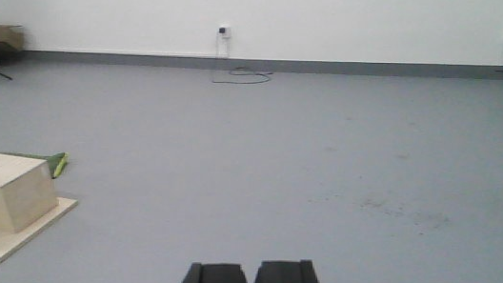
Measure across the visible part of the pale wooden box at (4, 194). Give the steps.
True span ≈ 30.1 cm
Opposite edges: (0, 229), (9, 156)
Span in pixels = √((9 - 0)² + (229 - 156)²) = 74 px
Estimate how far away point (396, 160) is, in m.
2.22
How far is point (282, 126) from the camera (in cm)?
271.0
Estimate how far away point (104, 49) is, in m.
4.28
